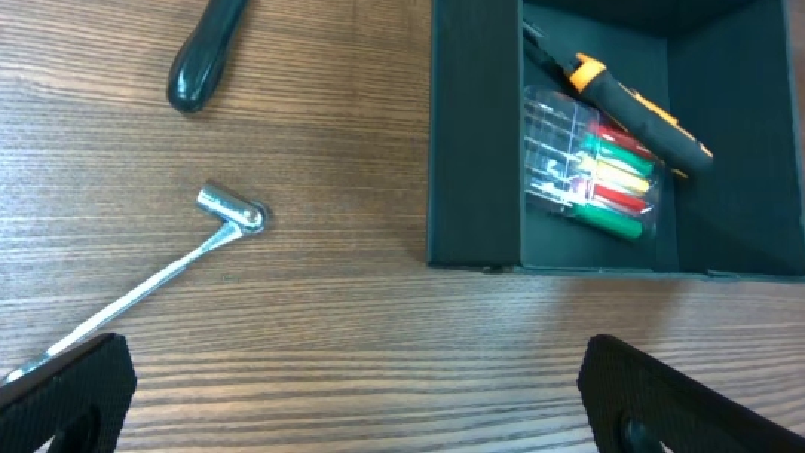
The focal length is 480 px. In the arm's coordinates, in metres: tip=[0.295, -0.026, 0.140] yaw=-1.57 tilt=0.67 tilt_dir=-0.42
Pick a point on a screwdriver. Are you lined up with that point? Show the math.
Screwdriver: pixel (199, 64)
Spot straight below the gripper: (262, 296)
Error right in the image: about -0.036 m
Error up in the image: about 0.109 m
Image right, in the arm's axes = (cos(yaw), sin(yaw)) = (cos(-1.57), sin(-1.57)) = (0.001, -1.000)
Image up, in the arm's axes = (-sin(yaw), cos(yaw)) = (1.000, 0.001)
Move = error right * image right + error up * image up = -0.036 * (0.001, -1.000) + 0.109 * (1.000, 0.001) = (0.109, 0.036) m
Goal = tip + move = (0.295, -0.026) + (0.109, 0.036) = (0.404, 0.010) m
Length of the move = sqrt(0.109^2 + 0.036^2) = 0.115 m
Lined up (within 0.02 m)? 0.115 >= 0.02, so no
